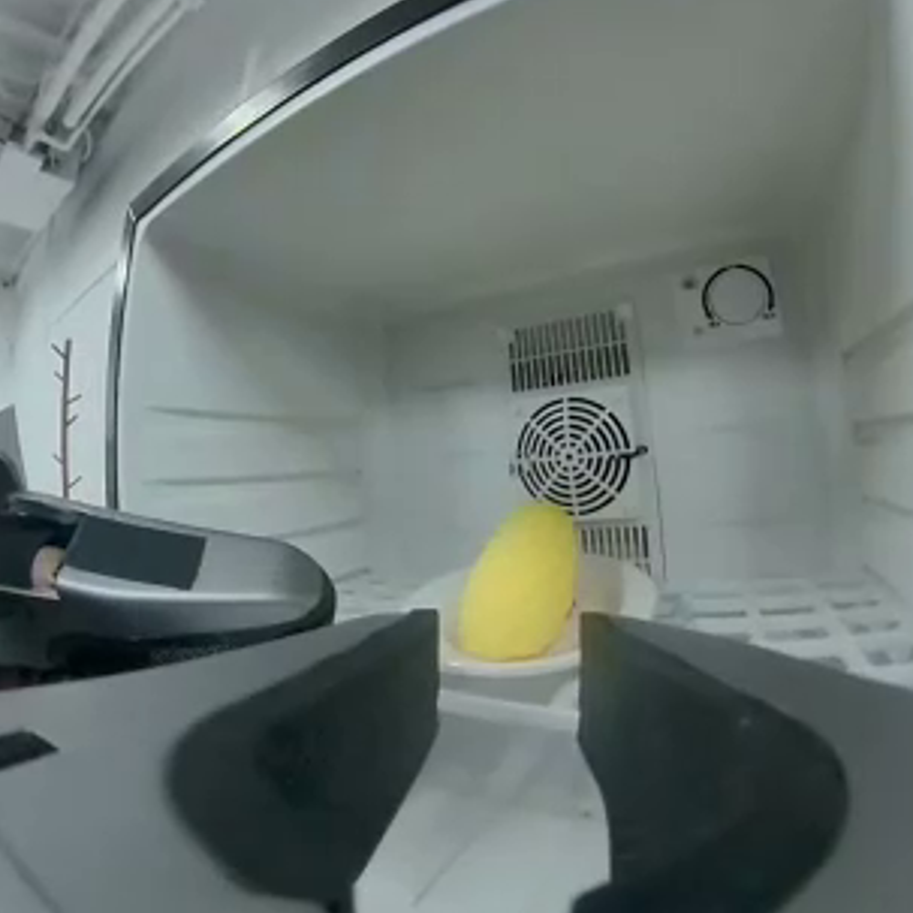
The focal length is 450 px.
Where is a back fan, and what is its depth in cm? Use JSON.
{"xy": [577, 450], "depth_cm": 28.9}
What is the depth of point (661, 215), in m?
0.23
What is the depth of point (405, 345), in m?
0.35
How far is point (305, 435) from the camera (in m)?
0.29
